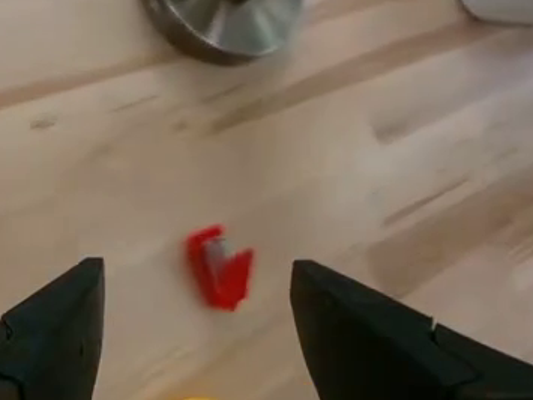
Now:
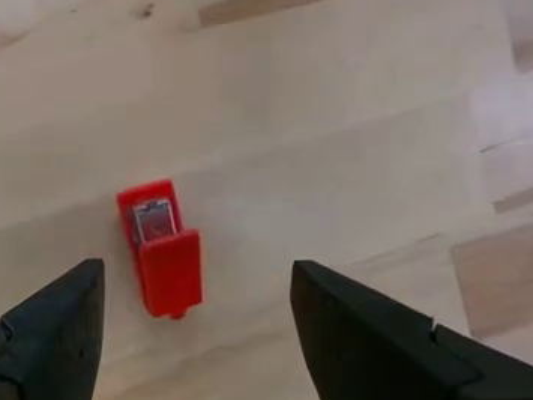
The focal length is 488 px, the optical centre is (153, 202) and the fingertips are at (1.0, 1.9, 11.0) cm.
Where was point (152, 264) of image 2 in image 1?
[220, 276]
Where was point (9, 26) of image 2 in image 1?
[105, 140]
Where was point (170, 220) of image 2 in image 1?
[223, 248]
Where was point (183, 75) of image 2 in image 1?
[208, 162]
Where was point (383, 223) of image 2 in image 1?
[328, 240]
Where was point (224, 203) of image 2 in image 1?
[243, 237]
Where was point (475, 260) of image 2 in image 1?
[380, 256]
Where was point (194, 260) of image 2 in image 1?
[245, 270]
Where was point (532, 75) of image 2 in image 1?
[388, 146]
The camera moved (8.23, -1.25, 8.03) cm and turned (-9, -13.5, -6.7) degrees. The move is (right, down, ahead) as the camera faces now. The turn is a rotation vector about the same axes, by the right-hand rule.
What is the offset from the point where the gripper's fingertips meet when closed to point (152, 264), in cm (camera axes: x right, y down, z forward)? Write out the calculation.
In image 1: (220, 276)
Lens distortion: small
Corrected for the turn = (220, 276) rotated by (9, 13.5, 6.7) degrees = (336, 215)
Shift in x = 336 - 152 = 184 px
Pixels from centre = 336 - 153 = 183 px
Depth = (focal length · move right - pixels from centre · move ahead) / shift = (488 · 8.23 - 183 · 8.03) / 184 = (4016.24 - 1469.49) / 184 = 2546.75 / 184 = 13.8 cm
Right of the camera = (x - centre x) · depth / focal length = (152 - 153) · 13.8 / 488 = 0.0 cm
Down from the camera = (y - centre y) · depth / focal length = (264 - 202) · 13.8 / 488 = 1.8 cm
Offset = (right, down, depth) - fingertips = (0.0, 1.8, 13.8) - (1.0, 1.9, 11.0) = (-1.0, -0.1, 2.8) cm
If I closed now, would that point be between the fingertips? no
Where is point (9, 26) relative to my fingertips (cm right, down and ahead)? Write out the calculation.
In image 1: (105, 140)
Lens distortion: small
Corrected for the turn = (105, 140) rotated by (9, 13.5, 6.7) degrees = (233, 60)
Shift in x = 233 - 9 = 224 px
Pixels from centre = 233 - 153 = 80 px
Depth = (focal length · move right - pixels from centre · move ahead) / shift = (488 · 8.23 - 80 · 8.03) / 224 = (4016.24 - 642.4) / 224 = 3373.84 / 224 = 15.1 cm
Right of the camera = (x - centre x) · depth / focal length = (9 - 153) · 15.1 / 488 = -4.5 cm
Down from the camera = (y - centre y) · depth / focal length = (26 - 202) · 15.1 / 488 = -5.4 cm
Offset = (right, down, depth) - fingertips = (-4.5, -5.4, 15.1) - (1.0, 1.9, 11.0) = (-5.5, -7.3, 4.1) cm
If I closed now, would that point be between the fingertips? no
